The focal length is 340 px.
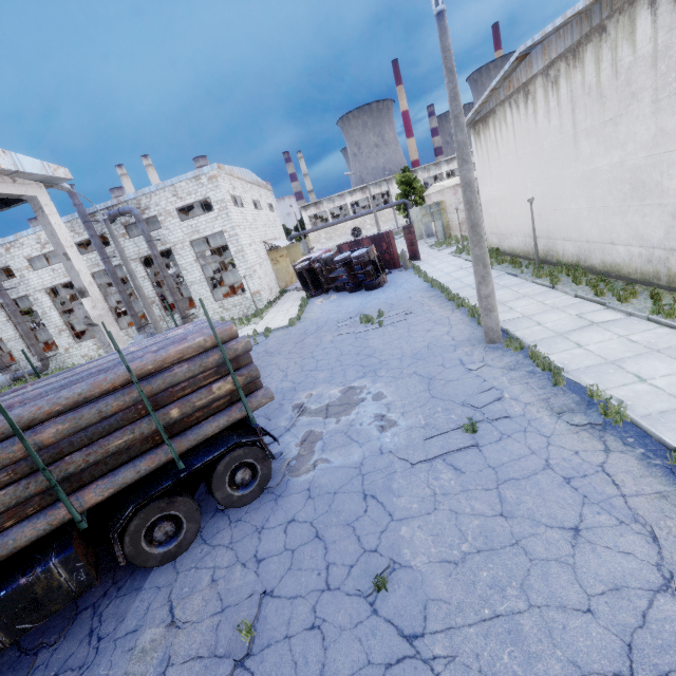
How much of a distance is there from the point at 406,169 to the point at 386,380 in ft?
143

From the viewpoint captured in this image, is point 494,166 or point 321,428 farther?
point 494,166

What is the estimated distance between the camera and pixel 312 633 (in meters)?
4.38

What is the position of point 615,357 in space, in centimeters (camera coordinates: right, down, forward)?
(654, 46, 797)

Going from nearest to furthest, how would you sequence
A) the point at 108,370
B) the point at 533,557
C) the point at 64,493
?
the point at 533,557, the point at 64,493, the point at 108,370

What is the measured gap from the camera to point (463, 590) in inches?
170

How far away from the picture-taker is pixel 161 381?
559 centimetres

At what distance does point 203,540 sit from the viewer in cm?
643

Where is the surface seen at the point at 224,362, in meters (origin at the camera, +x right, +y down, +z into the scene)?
(-2.10, 0.46, 6.25)

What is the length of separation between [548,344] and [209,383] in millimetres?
8853

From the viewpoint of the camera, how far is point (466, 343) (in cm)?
1102

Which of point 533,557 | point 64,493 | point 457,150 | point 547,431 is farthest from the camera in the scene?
point 457,150

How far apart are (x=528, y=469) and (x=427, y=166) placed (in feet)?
215

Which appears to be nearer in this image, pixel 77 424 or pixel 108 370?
pixel 77 424

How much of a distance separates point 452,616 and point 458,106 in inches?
406

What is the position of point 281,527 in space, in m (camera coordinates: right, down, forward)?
(-1.03, 3.45, 6.16)

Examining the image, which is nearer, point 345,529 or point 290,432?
point 345,529

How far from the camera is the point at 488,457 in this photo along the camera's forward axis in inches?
246

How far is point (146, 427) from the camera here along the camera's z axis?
549cm

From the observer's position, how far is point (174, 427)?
19.5 feet

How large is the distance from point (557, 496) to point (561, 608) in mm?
1648

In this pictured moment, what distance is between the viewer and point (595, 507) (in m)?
4.82

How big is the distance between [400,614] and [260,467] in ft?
12.3
